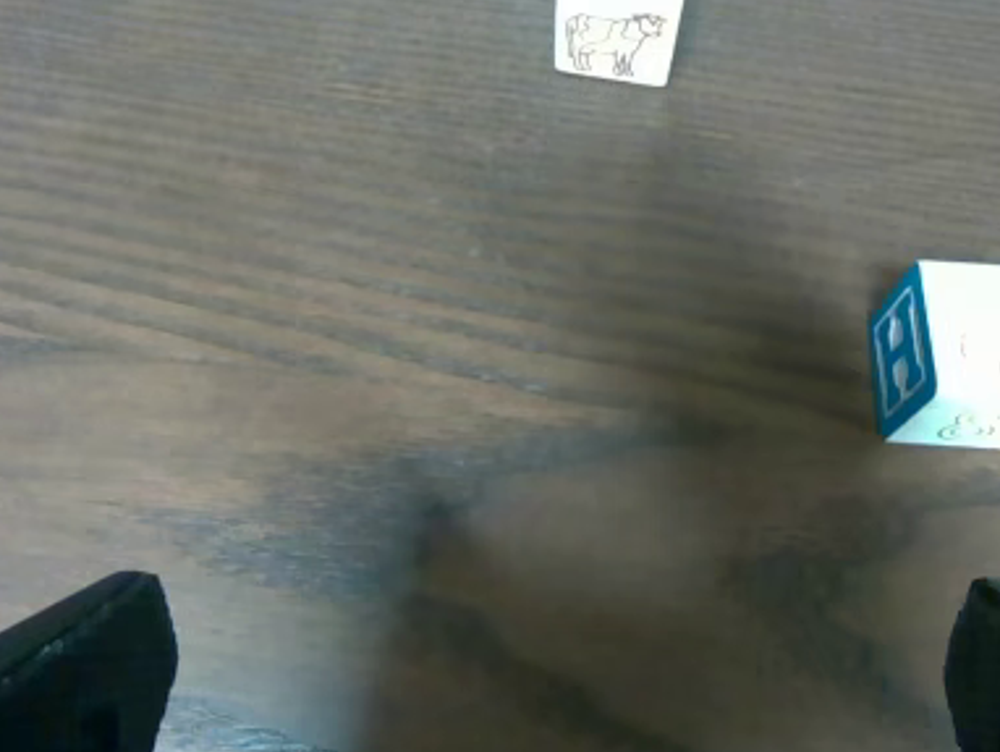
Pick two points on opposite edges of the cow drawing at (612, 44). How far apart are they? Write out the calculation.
Real size ≈ 2.0 cm
Edge pixels: (566, 44), (642, 44)
Apparent size = 642 - 566 = 76 px
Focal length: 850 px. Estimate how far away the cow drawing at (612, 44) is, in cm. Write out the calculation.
Distance from the camera = focal length * real size / apparent size = 850 * 2.0 / 76 = 22.4 cm
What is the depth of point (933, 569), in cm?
17.8
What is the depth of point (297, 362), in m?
0.193
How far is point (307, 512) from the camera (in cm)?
18.0
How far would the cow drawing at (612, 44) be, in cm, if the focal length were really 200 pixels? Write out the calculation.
Distance from the camera = focal length * real size / apparent size = 200 * 2.0 / 76 = 5.3 cm
